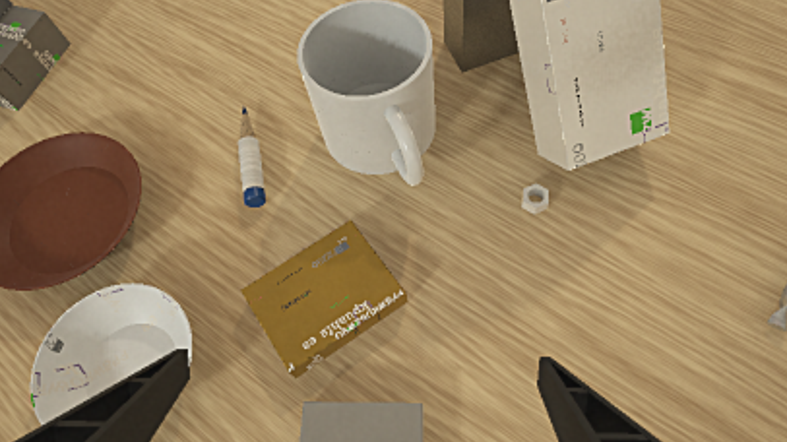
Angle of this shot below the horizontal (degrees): 61 deg
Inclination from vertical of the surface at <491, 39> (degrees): 0 deg
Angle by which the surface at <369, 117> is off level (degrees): 90 deg
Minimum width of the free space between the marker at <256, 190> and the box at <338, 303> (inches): 2.1 inches
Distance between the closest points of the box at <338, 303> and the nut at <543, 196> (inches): 3.8 inches
